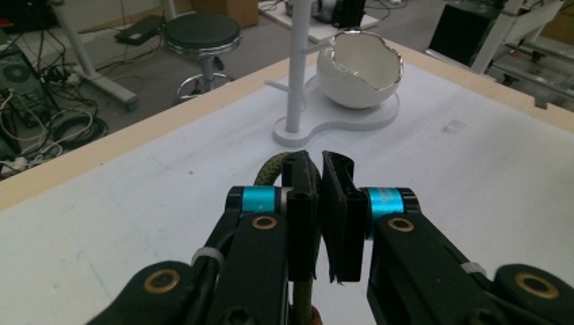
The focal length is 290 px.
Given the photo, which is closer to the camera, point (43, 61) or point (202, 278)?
point (202, 278)

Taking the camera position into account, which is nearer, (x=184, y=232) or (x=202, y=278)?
(x=202, y=278)

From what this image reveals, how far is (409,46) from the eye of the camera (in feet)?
7.340

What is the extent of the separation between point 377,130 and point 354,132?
0.126ft

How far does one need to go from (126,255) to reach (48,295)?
0.071m

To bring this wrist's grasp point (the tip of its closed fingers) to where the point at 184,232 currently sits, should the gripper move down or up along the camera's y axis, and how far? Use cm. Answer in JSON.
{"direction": "down", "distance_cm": 7.1}

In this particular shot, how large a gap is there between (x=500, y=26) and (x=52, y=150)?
8.008ft

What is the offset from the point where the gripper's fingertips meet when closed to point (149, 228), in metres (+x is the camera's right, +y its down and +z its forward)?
(-0.166, 0.067, 0.218)

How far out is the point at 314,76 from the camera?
1.812ft

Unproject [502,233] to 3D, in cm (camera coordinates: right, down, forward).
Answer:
(25.7, 8.5, 34.8)

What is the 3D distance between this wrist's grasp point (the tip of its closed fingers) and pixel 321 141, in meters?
0.341

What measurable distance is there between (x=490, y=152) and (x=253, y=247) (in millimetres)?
507

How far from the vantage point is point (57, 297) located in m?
0.276

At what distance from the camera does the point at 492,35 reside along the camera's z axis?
5.700ft

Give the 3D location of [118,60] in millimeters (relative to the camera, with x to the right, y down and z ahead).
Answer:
(-1103, -668, 1906)

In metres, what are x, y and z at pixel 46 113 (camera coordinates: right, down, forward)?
(-1.191, -0.245, 1.441)

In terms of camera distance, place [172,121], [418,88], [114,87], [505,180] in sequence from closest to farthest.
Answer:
1. [505,180]
2. [172,121]
3. [418,88]
4. [114,87]

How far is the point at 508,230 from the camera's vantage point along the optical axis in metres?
0.351

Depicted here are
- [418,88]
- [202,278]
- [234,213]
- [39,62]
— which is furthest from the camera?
[39,62]

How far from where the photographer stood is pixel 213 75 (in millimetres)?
1366

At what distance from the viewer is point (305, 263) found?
83 millimetres

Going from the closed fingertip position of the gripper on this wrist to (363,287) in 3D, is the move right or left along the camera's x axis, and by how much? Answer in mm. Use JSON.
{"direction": "right", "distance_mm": 67}

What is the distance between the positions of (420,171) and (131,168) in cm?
39.7

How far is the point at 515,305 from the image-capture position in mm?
51

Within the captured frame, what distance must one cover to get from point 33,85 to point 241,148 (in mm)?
1481

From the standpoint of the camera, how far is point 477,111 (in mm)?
525
